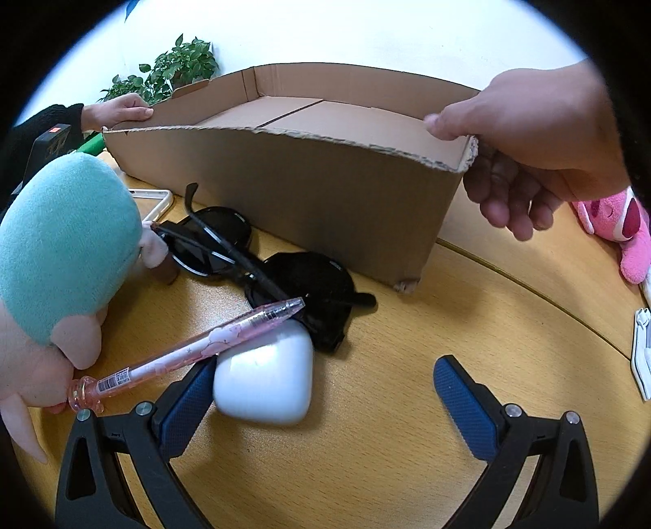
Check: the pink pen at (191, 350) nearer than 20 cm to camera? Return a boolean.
true
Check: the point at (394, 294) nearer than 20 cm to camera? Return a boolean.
true
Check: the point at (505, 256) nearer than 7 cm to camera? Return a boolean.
false
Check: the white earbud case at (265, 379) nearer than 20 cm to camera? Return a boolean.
true
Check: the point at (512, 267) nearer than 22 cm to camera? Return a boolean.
true
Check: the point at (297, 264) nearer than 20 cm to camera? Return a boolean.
true
